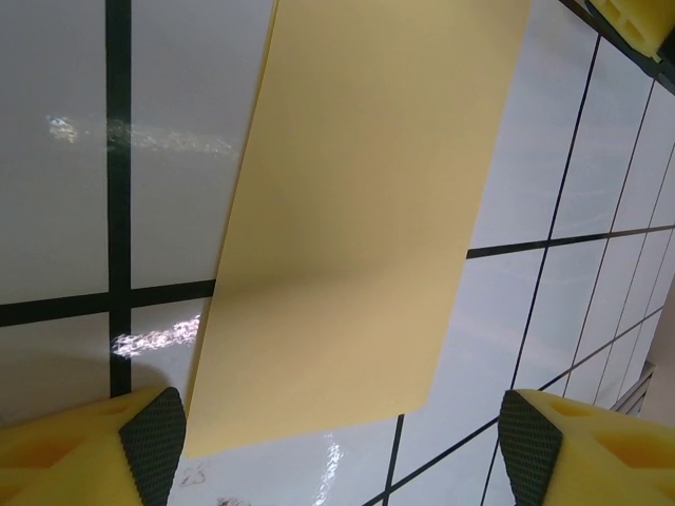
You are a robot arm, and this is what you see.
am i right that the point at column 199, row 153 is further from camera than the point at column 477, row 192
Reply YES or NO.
NO
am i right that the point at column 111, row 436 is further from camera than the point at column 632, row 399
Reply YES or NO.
NO
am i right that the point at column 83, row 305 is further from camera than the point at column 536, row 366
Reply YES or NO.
NO
